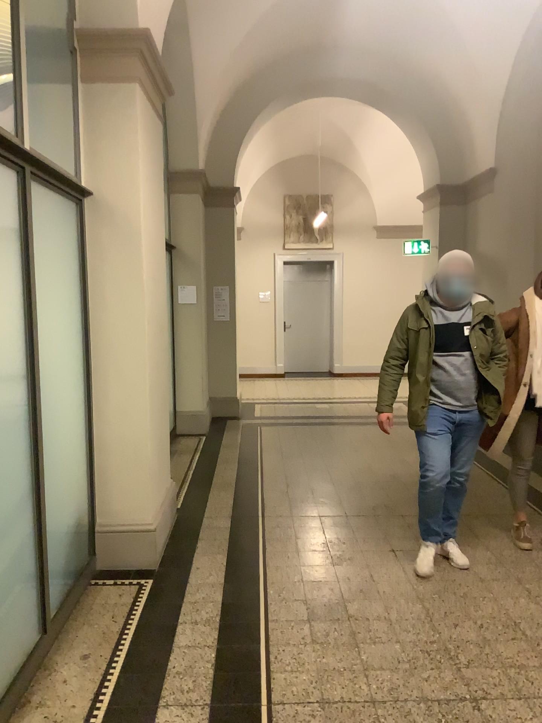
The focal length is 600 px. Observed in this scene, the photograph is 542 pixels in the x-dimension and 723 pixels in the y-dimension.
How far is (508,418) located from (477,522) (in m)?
1.17

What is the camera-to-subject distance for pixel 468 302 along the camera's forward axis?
3.46 metres

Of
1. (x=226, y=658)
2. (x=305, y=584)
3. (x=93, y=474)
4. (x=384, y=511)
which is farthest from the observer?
(x=384, y=511)

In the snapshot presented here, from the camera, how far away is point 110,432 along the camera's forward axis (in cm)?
351

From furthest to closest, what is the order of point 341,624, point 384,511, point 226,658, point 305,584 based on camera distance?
point 384,511
point 305,584
point 341,624
point 226,658

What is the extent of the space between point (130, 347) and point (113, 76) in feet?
5.02

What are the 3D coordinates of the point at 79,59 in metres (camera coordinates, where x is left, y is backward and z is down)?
(1.05, -3.30, -1.62)

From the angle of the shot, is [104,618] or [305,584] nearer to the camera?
[104,618]

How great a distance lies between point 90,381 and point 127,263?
0.72m

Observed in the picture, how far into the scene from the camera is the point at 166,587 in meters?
3.30

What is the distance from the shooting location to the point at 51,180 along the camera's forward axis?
2.67 meters

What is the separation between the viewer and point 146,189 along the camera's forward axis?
362cm

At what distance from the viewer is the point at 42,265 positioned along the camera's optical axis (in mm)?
2980

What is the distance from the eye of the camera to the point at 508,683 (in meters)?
2.48

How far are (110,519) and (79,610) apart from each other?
625 mm

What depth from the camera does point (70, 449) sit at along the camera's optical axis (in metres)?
3.32

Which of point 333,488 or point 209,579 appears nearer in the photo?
point 209,579

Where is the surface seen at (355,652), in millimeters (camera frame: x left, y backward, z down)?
(-385, -2688, 1338)

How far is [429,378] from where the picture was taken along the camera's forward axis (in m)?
3.45

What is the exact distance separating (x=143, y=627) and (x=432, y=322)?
2.21 metres

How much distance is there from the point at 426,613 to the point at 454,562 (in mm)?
626

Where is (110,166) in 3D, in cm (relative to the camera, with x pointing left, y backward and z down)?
(91, -341, -106)
